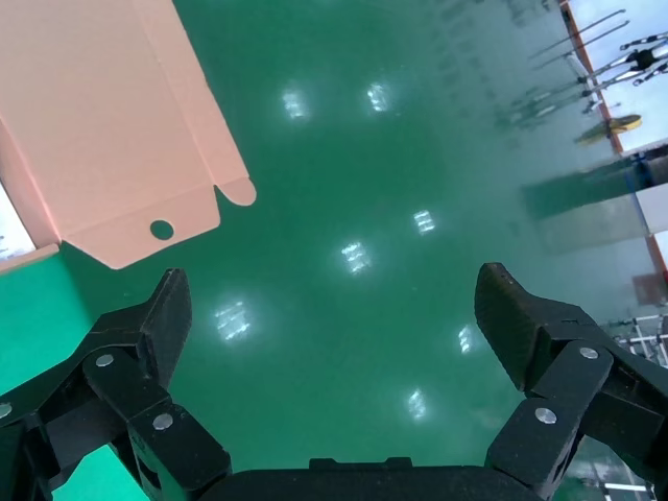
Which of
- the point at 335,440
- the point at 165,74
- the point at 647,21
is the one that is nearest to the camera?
the point at 165,74

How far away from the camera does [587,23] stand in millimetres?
5236

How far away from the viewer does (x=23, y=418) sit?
82 millimetres

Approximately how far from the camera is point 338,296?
0.73 meters

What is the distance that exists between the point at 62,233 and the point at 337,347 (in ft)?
1.44

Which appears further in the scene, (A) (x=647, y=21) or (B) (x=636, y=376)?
(A) (x=647, y=21)

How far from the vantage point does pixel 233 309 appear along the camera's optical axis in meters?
0.57

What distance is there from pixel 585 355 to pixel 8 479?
11.2cm

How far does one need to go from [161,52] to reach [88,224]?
21.9cm

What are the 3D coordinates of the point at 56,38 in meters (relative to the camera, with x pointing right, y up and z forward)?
(-0.260, 0.199, 0.409)

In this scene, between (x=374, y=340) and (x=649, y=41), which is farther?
(x=649, y=41)

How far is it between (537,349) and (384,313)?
71.1 cm

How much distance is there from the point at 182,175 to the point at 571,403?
452 mm

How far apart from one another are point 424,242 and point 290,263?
43.0 centimetres

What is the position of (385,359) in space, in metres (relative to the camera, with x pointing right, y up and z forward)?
(0.088, -0.189, 0.793)

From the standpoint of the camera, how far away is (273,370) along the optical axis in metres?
0.59

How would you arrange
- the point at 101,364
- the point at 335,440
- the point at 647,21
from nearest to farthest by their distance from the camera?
the point at 101,364
the point at 335,440
the point at 647,21

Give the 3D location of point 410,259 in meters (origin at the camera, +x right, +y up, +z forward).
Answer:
(0.155, -0.019, 0.942)

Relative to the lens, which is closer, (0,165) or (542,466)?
(542,466)

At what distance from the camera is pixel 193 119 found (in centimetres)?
50.1

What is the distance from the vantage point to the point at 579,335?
11.2 centimetres

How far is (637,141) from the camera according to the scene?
17.679ft

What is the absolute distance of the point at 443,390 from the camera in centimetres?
91.3
